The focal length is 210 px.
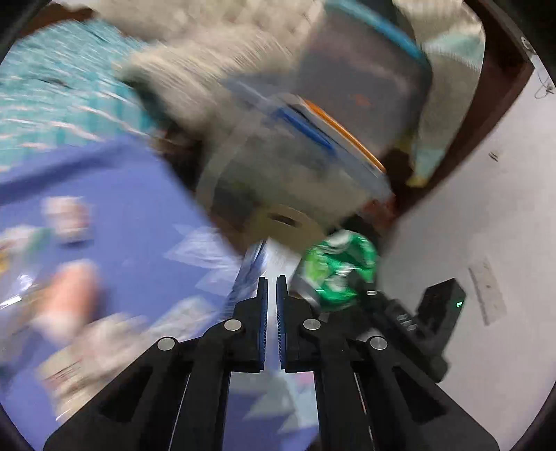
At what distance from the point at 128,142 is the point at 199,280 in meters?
0.30

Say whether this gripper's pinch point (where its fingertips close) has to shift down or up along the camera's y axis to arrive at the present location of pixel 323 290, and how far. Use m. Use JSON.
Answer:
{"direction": "down", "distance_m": 0.028}

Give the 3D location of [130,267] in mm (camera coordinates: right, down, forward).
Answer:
(-181, 43, 226)

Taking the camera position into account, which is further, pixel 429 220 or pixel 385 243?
pixel 385 243

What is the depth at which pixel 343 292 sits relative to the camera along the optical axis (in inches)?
8.81

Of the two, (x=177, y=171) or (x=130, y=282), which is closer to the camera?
(x=130, y=282)

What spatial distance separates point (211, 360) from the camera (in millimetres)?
58

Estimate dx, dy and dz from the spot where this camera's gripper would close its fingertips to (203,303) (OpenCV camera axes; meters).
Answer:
(-0.087, 0.053, 0.118)

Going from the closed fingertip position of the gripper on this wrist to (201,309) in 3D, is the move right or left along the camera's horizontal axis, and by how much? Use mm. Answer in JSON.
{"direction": "left", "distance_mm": 87}

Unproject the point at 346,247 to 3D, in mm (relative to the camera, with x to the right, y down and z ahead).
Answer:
(91, 17, 249)

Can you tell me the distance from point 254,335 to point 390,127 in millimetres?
504

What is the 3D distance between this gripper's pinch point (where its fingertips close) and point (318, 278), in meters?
0.12

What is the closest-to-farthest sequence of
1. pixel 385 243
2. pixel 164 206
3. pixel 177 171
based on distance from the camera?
pixel 164 206, pixel 177 171, pixel 385 243

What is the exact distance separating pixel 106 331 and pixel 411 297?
1.01 meters

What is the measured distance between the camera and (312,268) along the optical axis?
0.24 metres

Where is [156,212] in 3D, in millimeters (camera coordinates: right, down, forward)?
(-181, -32, 297)

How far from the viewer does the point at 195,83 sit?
40.1 centimetres

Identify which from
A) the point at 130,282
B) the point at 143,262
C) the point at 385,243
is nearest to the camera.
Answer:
the point at 130,282

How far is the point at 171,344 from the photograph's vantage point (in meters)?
0.06

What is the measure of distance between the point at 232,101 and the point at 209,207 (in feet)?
1.10

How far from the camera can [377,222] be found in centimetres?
118.5

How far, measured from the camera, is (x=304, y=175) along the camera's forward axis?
46.1 cm

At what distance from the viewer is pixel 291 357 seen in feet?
0.22

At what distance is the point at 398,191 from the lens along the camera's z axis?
1.07 m

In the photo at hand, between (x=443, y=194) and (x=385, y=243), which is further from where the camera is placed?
(x=385, y=243)

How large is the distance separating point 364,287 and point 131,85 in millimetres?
768

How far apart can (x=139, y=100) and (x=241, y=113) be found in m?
0.34
